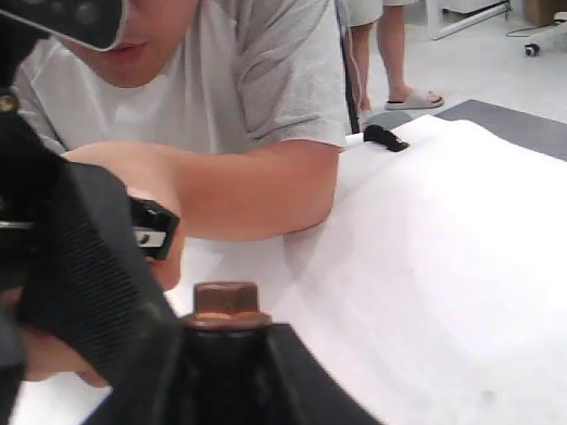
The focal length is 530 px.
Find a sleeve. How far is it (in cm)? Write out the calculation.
Position in the image: (290, 72)
Endpoints: (239, 62), (342, 62)
Size in the image = 342 - 239 = 103 px
True size ≈ 10.6 cm
Distance from the camera = focal length × true size / size in the image = 530 × 10.6 / 103 = 54.5 cm
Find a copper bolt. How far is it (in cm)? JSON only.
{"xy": [227, 305], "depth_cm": 11.4}
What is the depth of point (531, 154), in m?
0.576
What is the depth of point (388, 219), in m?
0.556
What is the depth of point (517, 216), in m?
0.498
